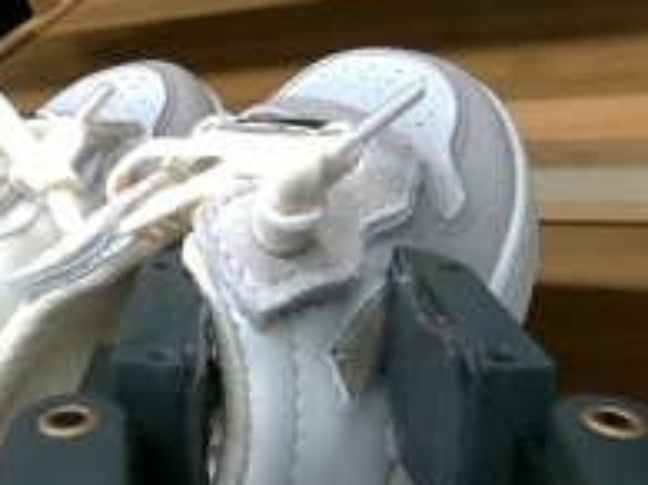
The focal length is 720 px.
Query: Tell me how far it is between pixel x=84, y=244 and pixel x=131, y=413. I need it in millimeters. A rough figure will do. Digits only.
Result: 49
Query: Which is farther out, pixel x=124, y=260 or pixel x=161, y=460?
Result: pixel x=124, y=260
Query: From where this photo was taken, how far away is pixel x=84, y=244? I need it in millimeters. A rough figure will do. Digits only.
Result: 115
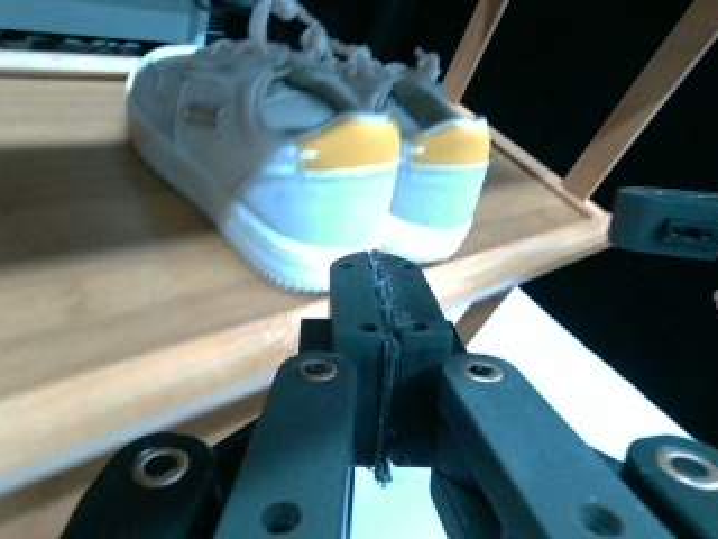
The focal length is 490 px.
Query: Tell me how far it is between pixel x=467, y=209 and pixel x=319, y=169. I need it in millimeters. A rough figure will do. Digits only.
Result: 86
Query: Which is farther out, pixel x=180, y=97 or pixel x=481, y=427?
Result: pixel x=180, y=97
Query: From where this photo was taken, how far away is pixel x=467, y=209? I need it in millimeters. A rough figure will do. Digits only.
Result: 224
